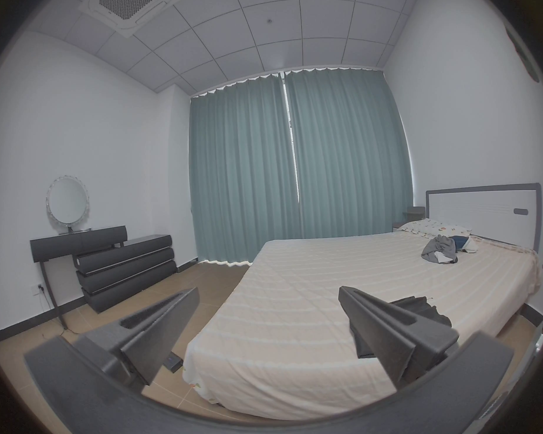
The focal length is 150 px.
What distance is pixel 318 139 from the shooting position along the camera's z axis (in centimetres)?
185.0

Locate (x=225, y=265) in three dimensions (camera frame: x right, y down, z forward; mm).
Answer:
(-688, 727, 2155)

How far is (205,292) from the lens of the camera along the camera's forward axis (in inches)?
54.47

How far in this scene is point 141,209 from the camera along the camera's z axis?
5.603ft

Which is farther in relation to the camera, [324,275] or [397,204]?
[397,204]

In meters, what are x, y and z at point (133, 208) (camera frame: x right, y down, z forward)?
(-1.832, -0.115, 1.572)

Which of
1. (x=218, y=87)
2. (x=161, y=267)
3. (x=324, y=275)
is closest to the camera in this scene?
(x=324, y=275)

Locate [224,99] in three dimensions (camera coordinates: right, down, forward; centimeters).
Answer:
(-74.3, -189.9, 202.1)

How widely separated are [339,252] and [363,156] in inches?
56.24

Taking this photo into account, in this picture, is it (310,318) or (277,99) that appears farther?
(277,99)

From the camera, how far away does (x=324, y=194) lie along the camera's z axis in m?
1.905

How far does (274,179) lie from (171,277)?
1.881 m

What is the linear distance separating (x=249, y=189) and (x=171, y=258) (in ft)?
4.738

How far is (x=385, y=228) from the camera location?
5.947 feet

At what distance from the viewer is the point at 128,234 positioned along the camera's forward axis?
1.480 metres

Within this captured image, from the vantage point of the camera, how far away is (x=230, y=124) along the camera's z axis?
2.036m

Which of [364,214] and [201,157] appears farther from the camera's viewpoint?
[201,157]

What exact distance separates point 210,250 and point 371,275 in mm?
2160

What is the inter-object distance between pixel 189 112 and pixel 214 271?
2.674 metres

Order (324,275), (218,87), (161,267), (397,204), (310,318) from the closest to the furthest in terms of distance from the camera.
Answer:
(310,318), (324,275), (161,267), (397,204), (218,87)

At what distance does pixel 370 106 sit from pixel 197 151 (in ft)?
8.900

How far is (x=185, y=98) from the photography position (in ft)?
6.461

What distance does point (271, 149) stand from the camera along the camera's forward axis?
1.969 metres
